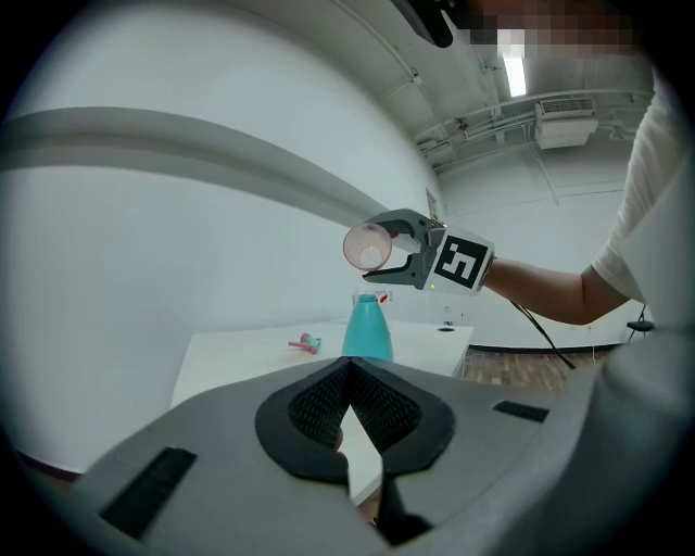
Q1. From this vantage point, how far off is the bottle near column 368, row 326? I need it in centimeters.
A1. Roughly 21.4 centimeters.

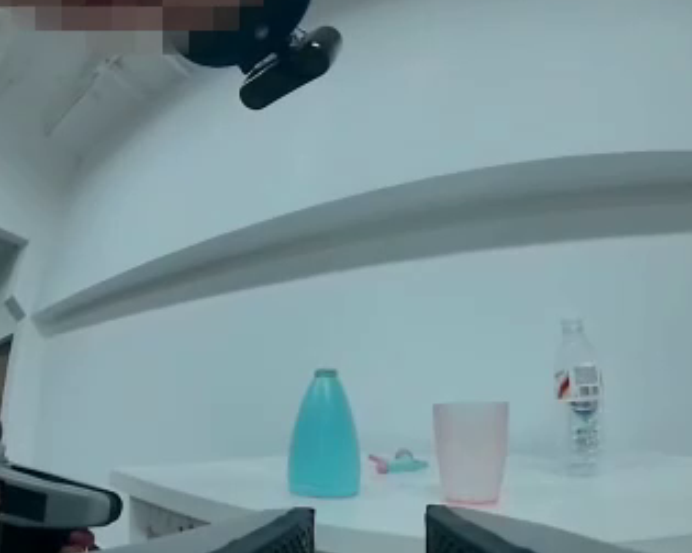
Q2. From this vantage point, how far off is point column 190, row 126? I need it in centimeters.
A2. Roughly 178.4 centimeters.

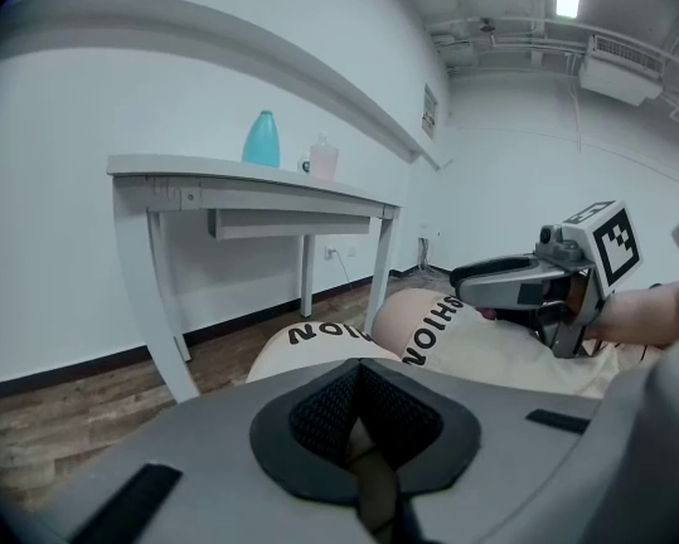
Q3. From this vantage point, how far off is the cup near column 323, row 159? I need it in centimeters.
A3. Roughly 44.9 centimeters.

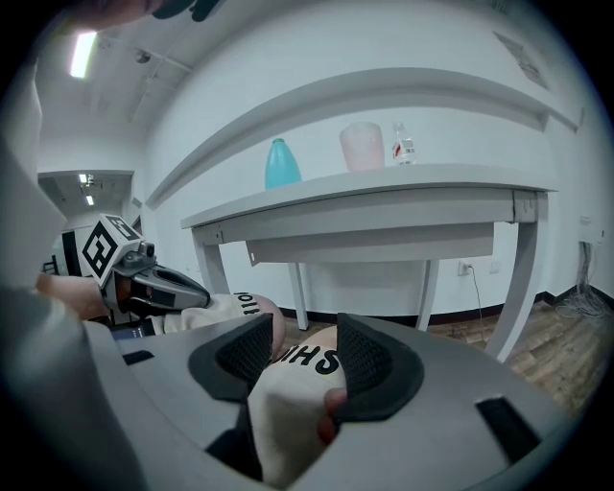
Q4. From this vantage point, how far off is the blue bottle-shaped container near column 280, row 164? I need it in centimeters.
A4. Roughly 26.5 centimeters.

